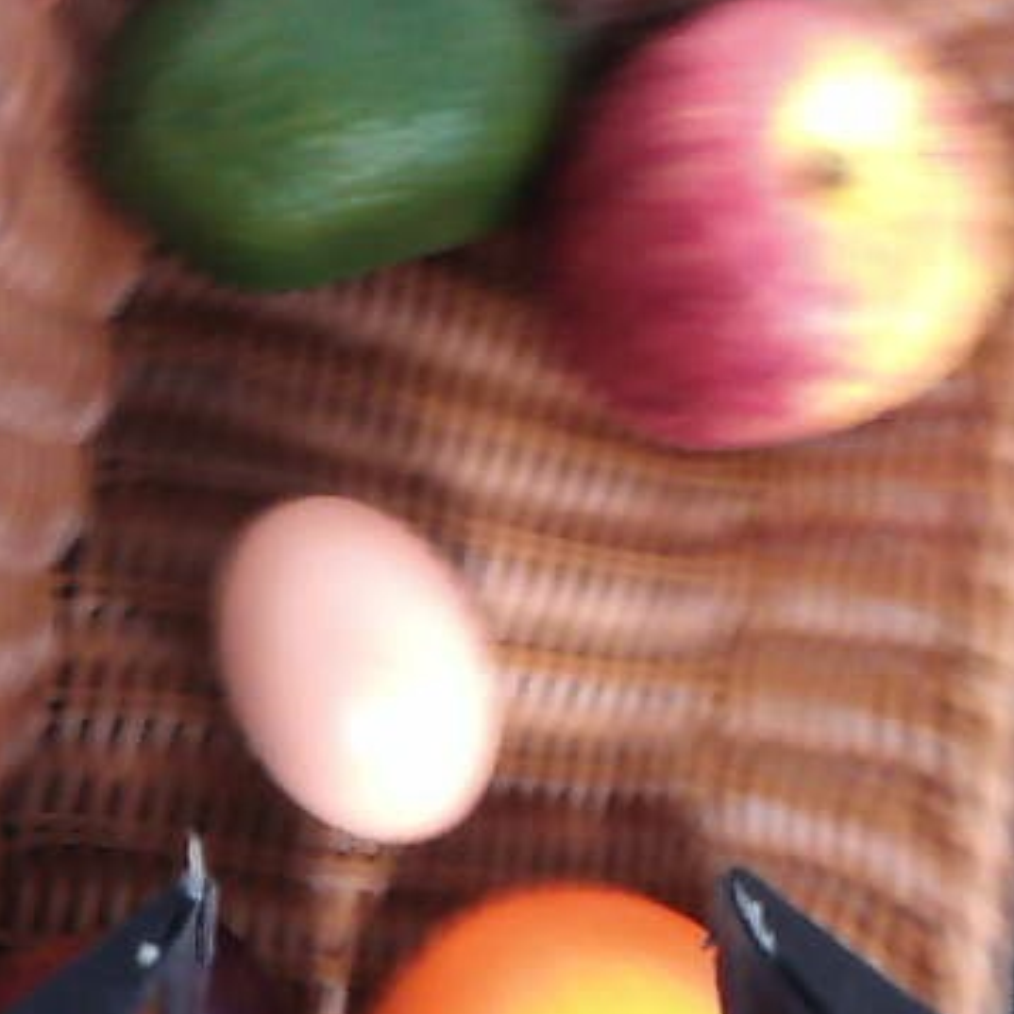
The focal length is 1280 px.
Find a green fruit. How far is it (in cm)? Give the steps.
Location: (332, 97)
Edge pixels: (101, 165), (556, 34)
Apparent size = √((556 − 101)² + (165 − 34)²) = 473 px
Real size ≈ 7.5 cm
Depth = focal length × real size / apparent size = 1280 × 7.5 / 473 = 20.3 cm
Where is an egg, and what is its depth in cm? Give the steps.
Location: (349, 635)
Edge pixels: (312, 501), (405, 842)
Apparent size = √((405 − 312)² + (842 − 501)²) = 353 px
Real size ≈ 5.9 cm
Depth = focal length × real size / apparent size = 1280 × 5.9 / 353 = 21.4 cm
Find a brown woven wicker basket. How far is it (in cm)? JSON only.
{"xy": [777, 655], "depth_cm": 25.7}
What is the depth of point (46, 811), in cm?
22.9
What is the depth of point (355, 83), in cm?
19.0
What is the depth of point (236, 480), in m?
0.238
